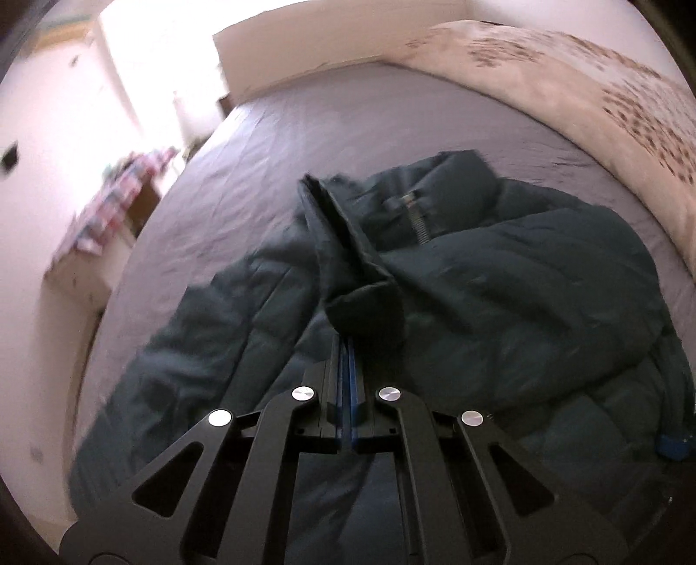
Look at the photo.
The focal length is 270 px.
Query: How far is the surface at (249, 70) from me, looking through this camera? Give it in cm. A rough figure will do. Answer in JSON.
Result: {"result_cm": 125}
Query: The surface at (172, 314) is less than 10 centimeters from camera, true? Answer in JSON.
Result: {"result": false}
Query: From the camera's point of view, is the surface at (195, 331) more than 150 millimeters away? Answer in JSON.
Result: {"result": true}
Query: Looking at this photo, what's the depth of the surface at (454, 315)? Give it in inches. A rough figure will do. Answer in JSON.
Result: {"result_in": 8}
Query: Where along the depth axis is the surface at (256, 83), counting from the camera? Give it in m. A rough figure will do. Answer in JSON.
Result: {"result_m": 1.33}
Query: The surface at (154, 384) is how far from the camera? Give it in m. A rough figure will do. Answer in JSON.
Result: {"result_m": 0.20}
